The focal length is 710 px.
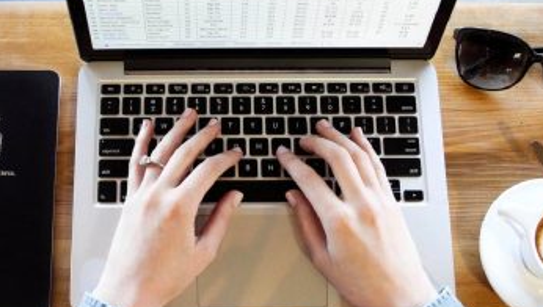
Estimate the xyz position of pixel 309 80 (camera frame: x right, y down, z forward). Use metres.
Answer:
(0.04, -0.09, 0.83)

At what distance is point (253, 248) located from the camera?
2.57 ft

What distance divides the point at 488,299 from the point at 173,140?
1.27 feet

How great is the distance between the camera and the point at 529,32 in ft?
2.92

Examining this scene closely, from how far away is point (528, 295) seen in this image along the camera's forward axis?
758mm

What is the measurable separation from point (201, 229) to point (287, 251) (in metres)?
0.10

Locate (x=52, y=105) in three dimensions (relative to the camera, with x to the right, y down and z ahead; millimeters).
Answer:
(-257, -56, 826)

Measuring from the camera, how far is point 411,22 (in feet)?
2.54

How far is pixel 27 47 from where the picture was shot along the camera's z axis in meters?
0.86

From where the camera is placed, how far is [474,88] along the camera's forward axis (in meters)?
0.86

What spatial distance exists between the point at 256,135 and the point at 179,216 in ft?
0.45

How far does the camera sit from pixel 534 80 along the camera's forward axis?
2.86 ft

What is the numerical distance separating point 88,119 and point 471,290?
47 centimetres

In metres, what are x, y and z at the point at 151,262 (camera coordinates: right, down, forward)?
(-0.12, 0.11, 0.72)

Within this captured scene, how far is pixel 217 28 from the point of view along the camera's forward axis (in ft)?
2.53

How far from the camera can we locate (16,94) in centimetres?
83

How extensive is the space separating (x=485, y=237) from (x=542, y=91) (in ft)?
0.68

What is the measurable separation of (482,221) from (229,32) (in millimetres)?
357
